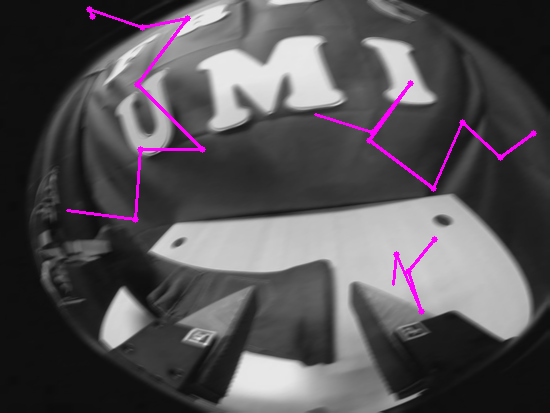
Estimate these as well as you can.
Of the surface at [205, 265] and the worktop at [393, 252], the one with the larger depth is the surface at [205, 265].
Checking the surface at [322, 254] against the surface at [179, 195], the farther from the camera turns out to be the surface at [179, 195].
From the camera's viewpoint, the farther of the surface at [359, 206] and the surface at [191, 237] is the surface at [191, 237].
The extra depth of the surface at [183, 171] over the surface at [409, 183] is 8.3 centimeters.
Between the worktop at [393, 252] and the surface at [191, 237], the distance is 66.2 centimeters.
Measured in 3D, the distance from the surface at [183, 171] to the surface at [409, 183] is 74.4 centimeters.
